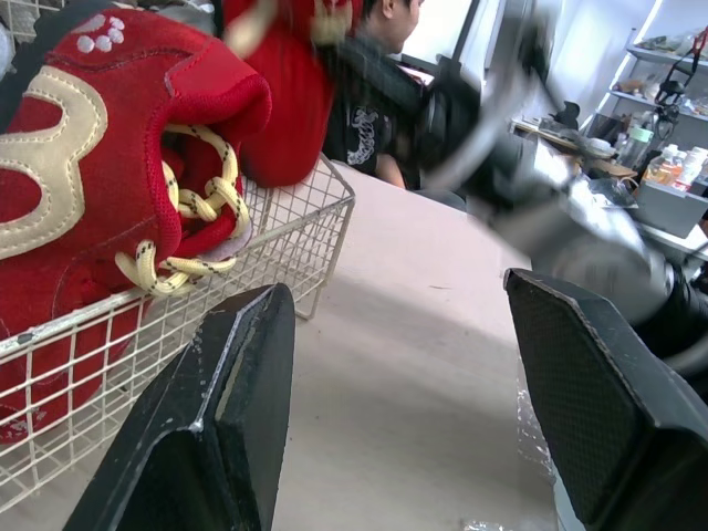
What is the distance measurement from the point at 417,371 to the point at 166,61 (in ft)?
0.847

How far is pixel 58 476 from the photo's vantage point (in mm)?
188

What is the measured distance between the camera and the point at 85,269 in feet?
0.472

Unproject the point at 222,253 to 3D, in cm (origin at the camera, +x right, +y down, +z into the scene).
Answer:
(-5.1, -0.6, 16.5)

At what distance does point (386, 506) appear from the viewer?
22.2cm

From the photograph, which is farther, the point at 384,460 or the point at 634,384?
the point at 384,460

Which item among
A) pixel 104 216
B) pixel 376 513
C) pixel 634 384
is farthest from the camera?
pixel 376 513

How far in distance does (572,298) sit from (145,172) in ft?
0.385

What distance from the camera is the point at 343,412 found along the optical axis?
27.0 centimetres

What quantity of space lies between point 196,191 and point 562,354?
0.469 ft

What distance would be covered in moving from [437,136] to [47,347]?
188mm

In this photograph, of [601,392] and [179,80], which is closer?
[601,392]

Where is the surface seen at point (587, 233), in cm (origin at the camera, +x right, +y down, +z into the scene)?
(12.6, -1.9, 24.3)

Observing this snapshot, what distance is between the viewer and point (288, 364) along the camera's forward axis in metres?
0.091

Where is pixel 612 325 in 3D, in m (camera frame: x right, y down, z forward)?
(0.041, 0.009, 0.071)

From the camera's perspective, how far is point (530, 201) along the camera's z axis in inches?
9.68

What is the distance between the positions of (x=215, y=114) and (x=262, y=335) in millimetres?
94

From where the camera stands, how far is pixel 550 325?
0.082 metres

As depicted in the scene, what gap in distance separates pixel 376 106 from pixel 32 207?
0.530 feet

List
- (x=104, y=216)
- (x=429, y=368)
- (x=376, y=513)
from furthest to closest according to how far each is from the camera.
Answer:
(x=429, y=368), (x=376, y=513), (x=104, y=216)

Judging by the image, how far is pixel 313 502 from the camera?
213 millimetres

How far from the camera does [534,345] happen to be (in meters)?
0.089

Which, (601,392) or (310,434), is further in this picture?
(310,434)
